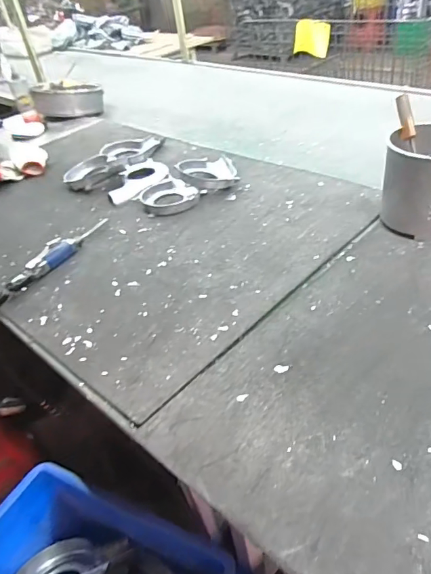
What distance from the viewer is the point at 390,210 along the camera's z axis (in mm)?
877

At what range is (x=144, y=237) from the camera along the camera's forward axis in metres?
1.03

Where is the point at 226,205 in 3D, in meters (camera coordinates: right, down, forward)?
(0.031, -0.201, 1.109)

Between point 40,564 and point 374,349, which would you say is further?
point 40,564

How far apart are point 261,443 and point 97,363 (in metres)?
0.32

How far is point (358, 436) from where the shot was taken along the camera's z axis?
0.54 m

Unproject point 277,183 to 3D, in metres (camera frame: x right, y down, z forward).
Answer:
(0.165, -0.268, 1.151)

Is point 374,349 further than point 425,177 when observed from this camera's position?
No

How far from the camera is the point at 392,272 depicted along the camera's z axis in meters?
0.81

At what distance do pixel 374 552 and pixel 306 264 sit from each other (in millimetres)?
546

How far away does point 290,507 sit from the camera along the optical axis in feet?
1.58

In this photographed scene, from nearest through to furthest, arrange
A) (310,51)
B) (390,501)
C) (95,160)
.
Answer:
(390,501) < (95,160) < (310,51)

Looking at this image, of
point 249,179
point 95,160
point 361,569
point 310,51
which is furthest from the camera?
point 310,51

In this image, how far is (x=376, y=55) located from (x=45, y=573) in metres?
2.62

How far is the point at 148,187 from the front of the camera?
119.0 centimetres

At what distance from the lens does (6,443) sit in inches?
49.08

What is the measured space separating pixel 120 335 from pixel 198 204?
476 mm

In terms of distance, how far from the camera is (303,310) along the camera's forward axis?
753 millimetres

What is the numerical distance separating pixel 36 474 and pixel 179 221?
0.63m

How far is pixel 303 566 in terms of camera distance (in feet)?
1.40

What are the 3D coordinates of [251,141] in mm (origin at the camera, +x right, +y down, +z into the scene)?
(122, -473, 1473)

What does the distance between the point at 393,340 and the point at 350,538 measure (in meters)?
0.33

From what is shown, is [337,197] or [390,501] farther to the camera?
[337,197]
